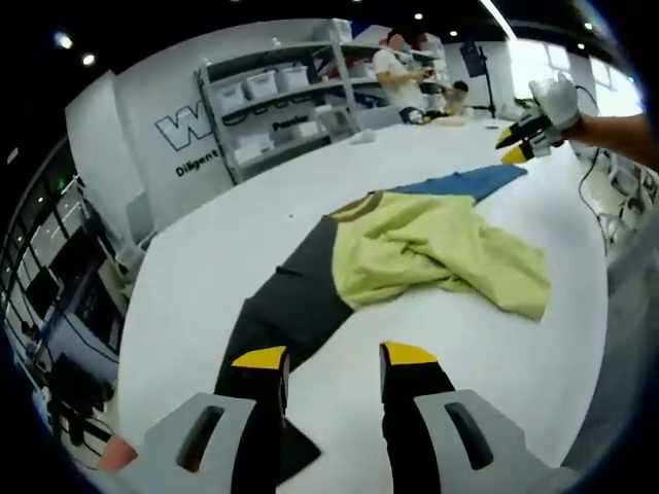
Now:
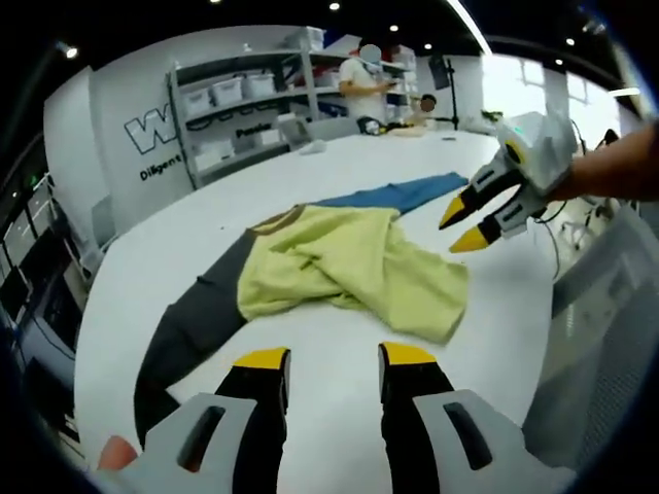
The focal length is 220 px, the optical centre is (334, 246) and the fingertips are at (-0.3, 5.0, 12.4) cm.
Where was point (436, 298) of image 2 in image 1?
[529, 278]
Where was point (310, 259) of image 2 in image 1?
[407, 245]
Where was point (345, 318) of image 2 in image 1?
[456, 301]
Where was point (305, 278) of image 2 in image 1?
[410, 263]
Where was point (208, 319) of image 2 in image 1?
[303, 311]
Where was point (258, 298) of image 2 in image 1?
[364, 286]
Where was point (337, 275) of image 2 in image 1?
[446, 259]
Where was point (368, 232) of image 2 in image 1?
[455, 218]
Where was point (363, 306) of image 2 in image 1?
[472, 288]
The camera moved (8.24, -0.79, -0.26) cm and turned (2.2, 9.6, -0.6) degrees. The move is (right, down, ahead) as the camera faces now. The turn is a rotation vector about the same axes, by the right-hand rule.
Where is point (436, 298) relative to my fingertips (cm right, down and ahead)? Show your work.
Match in image 1: (529, 278)
Lens distortion: too large to triangulate
Depth by eye ≈ 21.1 cm
Right of the camera ≈ 10.8 cm
Down from the camera ≈ 5.5 cm
From the fingertips = (right, down, depth) - fingertips = (10.8, 5.5, 21.1) - (-0.3, 5.0, 12.4) = (11.1, 0.5, 8.7) cm
Between the fingers? no
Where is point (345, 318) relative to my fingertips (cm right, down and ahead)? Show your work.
Match in image 1: (456, 301)
Lens distortion: too large to triangulate
Depth by eye ≈ 22.4 cm
Right of the camera ≈ 1.2 cm
Down from the camera ≈ 7.6 cm
From the fingertips = (right, down, depth) - fingertips = (1.2, 7.6, 22.4) - (-0.3, 5.0, 12.4) = (1.5, 2.6, 10.0) cm
Between the fingers? no
